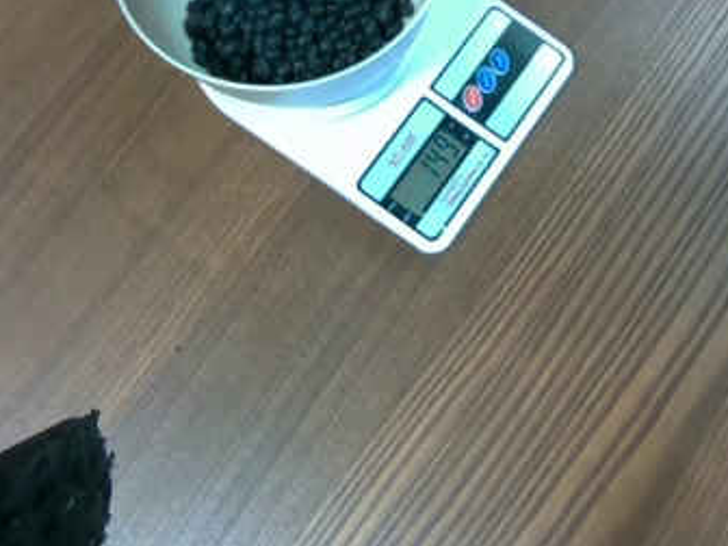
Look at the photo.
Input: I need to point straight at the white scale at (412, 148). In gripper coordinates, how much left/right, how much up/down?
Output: 2.3 cm to the left, then 7.3 cm down
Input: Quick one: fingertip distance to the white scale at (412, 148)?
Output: roughly 31.8 cm
